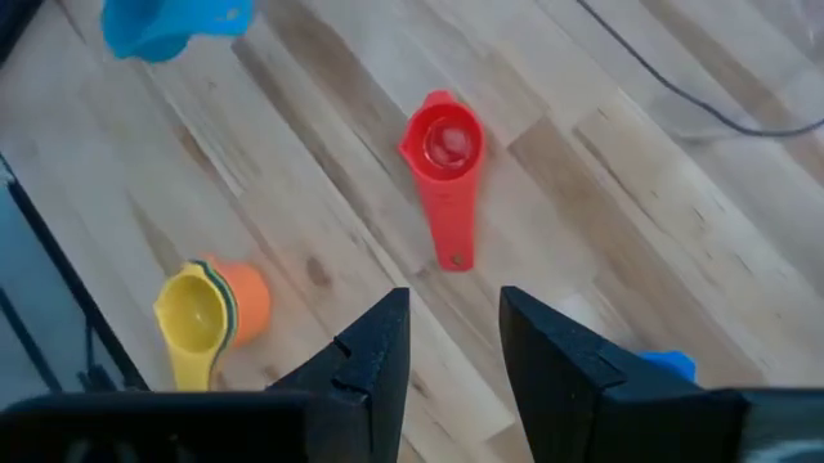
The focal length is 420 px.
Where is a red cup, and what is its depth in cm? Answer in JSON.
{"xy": [442, 145], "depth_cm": 33.1}
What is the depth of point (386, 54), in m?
0.349
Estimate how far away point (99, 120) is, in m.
0.451
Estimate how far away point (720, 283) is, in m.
0.287
